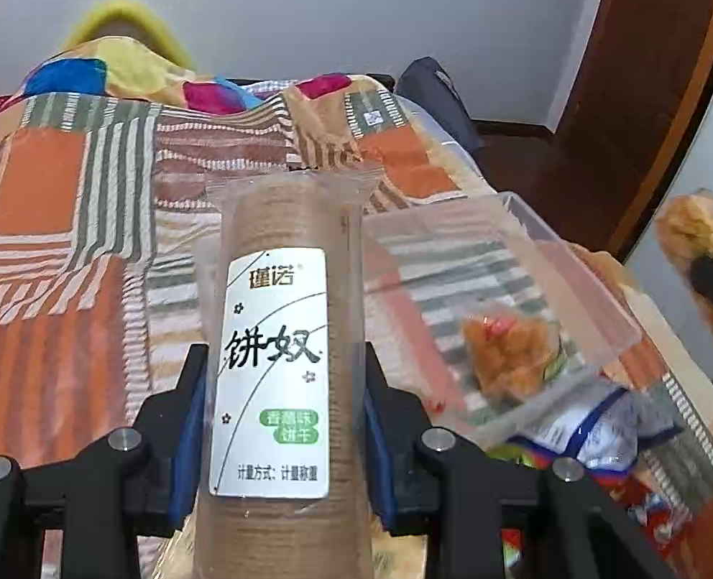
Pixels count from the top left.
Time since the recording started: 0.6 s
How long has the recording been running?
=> 0.6 s
What's the depth of the patchwork quilt seen at <32, 225> in this frame?
=> 0.402 m.
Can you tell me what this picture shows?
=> A gripper holds a clear-wrapped roll of biscuits with a white label above a patterned bedspread, with a clear plastic bin and other packaged snacks nearby.
Which is nearest the camera out of the spot at pixel <615, 76> and the spot at pixel <403, 522>?
=> The spot at pixel <403, 522>.
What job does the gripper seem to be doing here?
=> Picking up or moving packaged snacks
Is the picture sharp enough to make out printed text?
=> Yes, large print is readable
